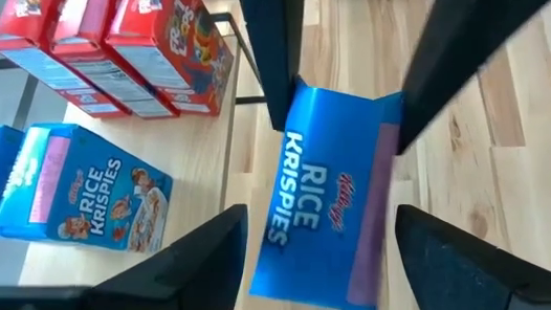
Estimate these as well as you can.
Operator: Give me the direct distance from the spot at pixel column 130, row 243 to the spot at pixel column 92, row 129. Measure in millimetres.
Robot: about 162 millimeters
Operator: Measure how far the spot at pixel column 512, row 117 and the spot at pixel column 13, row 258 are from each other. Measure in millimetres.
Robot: about 1910 millimeters
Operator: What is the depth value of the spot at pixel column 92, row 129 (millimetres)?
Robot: about 377 millimeters
